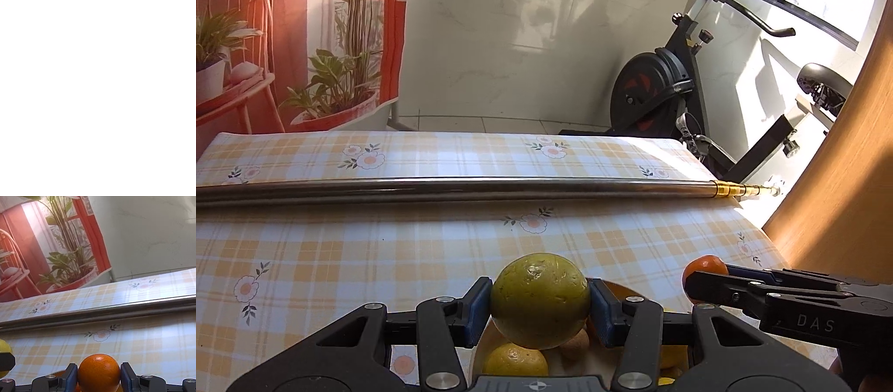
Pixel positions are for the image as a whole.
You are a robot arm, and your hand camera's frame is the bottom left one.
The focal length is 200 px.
Is the distance from the camera to pixel x=149, y=229 smaller than the distance from the camera to pixel x=104, y=318?
=> No.
What's the as-the-crow-flies distance from pixel x=70, y=220 to pixel x=104, y=318?
=> Straight line: 0.856 m.
What distance is pixel x=70, y=220 from the camera at?
=> I'd say 1.065 m.
Compared with pixel x=41, y=298, is pixel x=49, y=288 farther from the camera?
=> Yes.
What's the distance to pixel x=163, y=249 from the camera position?
=> Looks like 1.345 m.
From where this photo was taken, how far away is pixel x=115, y=209?
=> 1.257 m from the camera.
